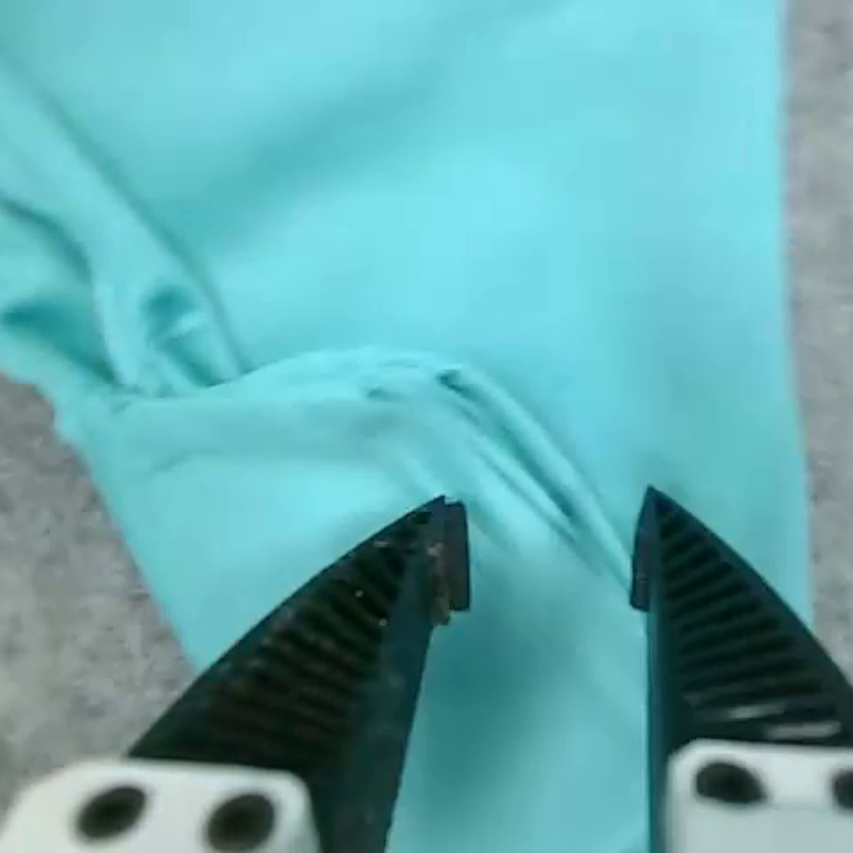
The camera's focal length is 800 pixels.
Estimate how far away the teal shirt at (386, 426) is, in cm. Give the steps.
Physical size ≈ 12.9 cm
Opposite edges: (57, 426), (798, 426)
Apparent size = 798 - 57 = 741 px
Depth = focal length · physical size / apparent size = 800 · 12.9 / 741 = 13.9 cm
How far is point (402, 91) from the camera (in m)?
0.12
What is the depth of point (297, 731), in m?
0.09
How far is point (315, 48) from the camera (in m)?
0.12
